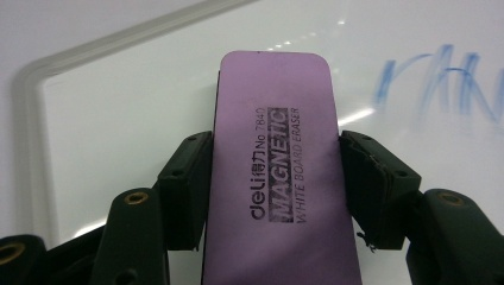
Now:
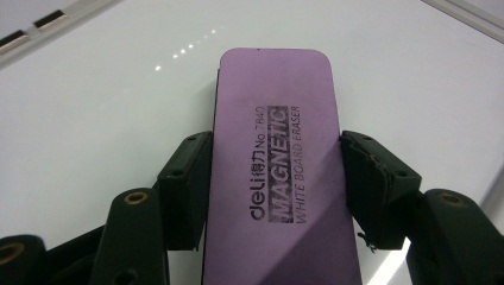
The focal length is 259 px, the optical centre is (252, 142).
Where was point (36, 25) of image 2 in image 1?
out of view
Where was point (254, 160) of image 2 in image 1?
moved
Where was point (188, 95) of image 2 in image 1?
[475, 30]
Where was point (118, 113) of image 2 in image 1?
[411, 30]
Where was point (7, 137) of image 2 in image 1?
[323, 27]
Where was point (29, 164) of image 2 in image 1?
[342, 49]
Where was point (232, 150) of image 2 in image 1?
moved
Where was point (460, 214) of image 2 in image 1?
on the gripper
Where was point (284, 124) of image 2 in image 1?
moved
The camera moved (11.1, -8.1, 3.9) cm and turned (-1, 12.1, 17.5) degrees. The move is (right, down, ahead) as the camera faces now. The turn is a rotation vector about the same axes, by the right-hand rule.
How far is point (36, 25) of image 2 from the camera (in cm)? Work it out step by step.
In image 1: out of view, so can't triangulate
Depth ≈ 16.0 cm
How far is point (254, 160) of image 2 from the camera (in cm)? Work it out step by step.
In image 1: it moved, so can't triangulate
Depth ≈ 8.7 cm
